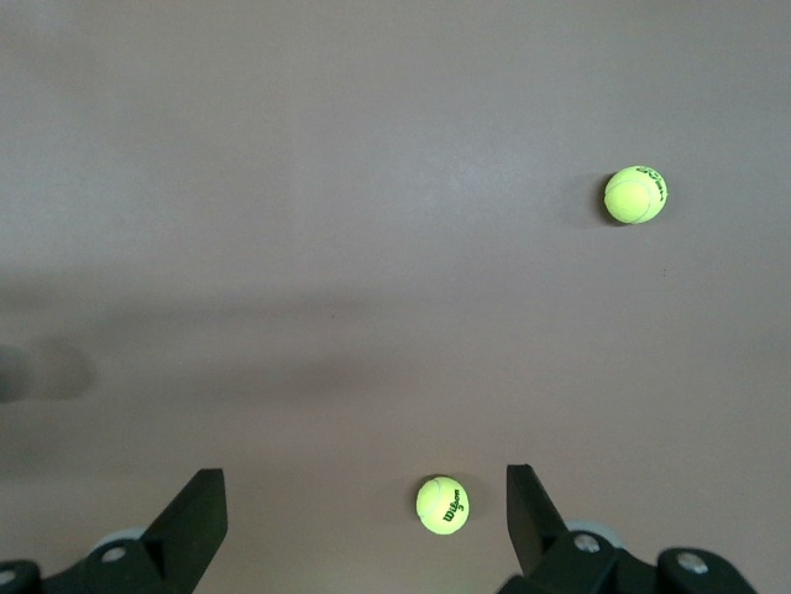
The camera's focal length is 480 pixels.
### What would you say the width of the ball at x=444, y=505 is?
6.8 cm.

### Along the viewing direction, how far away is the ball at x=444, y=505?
60.0 cm.

